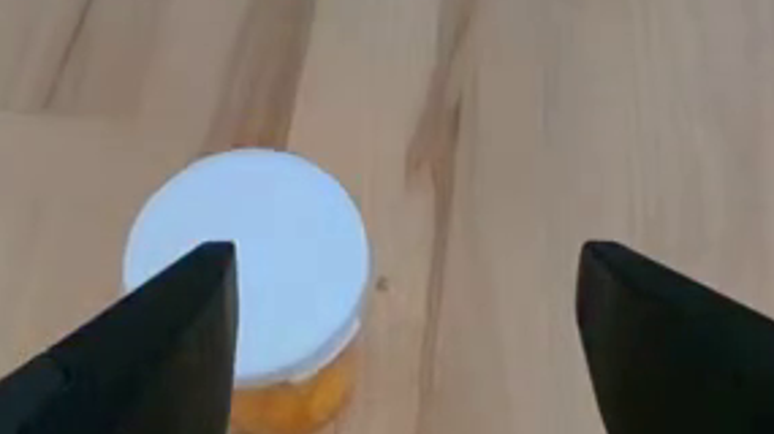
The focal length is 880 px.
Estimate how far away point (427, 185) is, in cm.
23.8
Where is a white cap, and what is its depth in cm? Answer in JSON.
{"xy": [253, 199], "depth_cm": 16.6}
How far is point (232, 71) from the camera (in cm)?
26.2
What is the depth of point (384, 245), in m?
0.230
